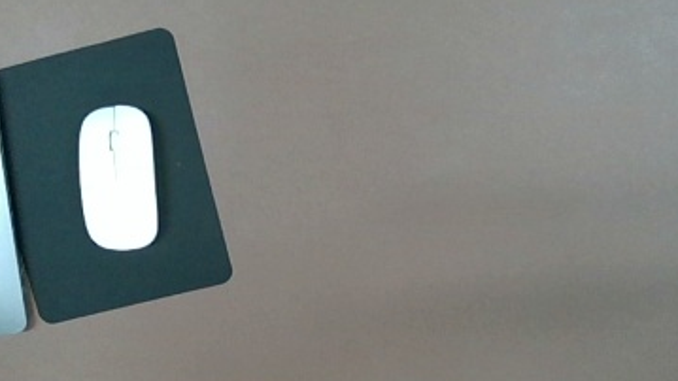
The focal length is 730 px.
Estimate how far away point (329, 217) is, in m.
0.588
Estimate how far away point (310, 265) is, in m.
0.593
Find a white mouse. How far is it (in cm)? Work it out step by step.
Location: (116, 132)
Endpoints: (112, 106), (122, 249)
Span in pixels = √((122 - 112)² + (249 - 106)²) = 143 px
Real span ≈ 11.2 cm
Distance = focal length × real span / span in pixels = 730 × 11.2 / 143 = 57.2 cm
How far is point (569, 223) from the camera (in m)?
0.585
